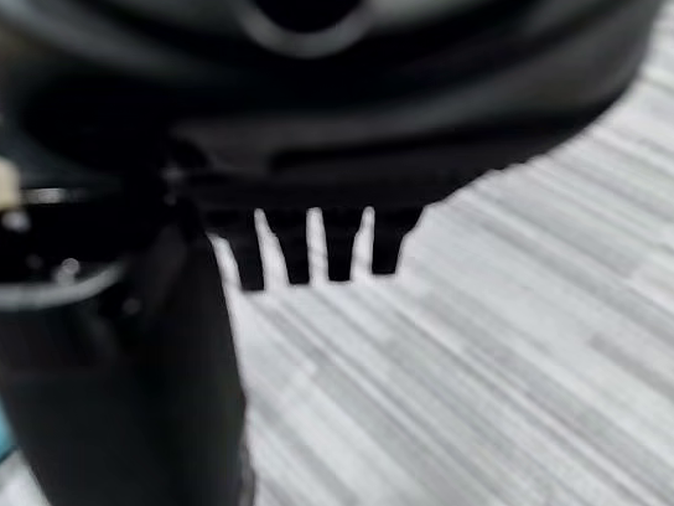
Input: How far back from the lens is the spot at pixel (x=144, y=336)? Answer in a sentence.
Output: The distance between the lens and the spot at pixel (x=144, y=336) is 66 millimetres.
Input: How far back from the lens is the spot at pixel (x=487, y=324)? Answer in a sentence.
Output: The distance between the lens and the spot at pixel (x=487, y=324) is 584 millimetres.
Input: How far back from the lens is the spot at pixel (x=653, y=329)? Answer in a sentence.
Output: The distance between the lens and the spot at pixel (x=653, y=329) is 540 millimetres.
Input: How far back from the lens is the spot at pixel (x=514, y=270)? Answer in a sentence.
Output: The distance between the lens and the spot at pixel (x=514, y=270) is 614 millimetres.
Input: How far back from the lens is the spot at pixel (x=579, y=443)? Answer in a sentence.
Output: The distance between the lens and the spot at pixel (x=579, y=443) is 496 millimetres.
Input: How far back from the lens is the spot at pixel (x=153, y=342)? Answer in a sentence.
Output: The distance between the lens and the spot at pixel (x=153, y=342) is 67 millimetres.
